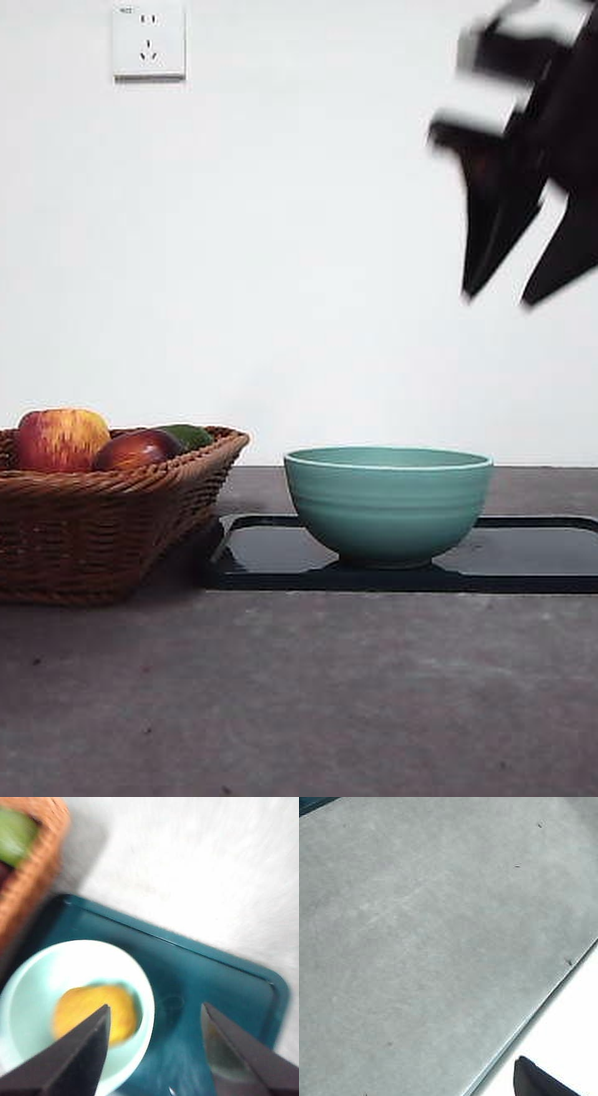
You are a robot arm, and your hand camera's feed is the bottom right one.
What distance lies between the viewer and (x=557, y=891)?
50.9cm

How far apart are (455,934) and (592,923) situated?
6.65 inches

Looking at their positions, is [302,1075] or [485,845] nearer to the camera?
[302,1075]

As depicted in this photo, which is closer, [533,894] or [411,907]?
[411,907]

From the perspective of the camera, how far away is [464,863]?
46.1 centimetres

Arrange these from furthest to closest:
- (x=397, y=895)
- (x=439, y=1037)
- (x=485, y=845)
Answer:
(x=485, y=845) > (x=397, y=895) > (x=439, y=1037)

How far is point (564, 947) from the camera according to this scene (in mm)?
478

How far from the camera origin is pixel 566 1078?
41.1 cm

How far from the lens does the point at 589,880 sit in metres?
0.542

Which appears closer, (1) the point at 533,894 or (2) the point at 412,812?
(2) the point at 412,812

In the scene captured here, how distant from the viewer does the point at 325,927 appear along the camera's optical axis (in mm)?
359

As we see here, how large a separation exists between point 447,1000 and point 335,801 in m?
0.198

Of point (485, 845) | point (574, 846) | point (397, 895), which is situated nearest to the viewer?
point (397, 895)

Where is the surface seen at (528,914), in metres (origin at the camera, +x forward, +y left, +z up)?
(0.473, -0.076, 0.030)

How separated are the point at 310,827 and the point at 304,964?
0.124 metres

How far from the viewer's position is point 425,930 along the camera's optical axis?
0.404m

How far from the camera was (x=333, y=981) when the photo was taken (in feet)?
1.128

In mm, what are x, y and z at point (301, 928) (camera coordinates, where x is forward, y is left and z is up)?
(349, 108, 14)

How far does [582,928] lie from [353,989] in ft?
0.848

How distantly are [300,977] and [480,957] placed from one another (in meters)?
0.159

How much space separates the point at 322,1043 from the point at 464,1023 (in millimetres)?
117

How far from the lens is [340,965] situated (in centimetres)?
35.2

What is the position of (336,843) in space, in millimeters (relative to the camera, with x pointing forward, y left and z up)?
(398, 93, 86)
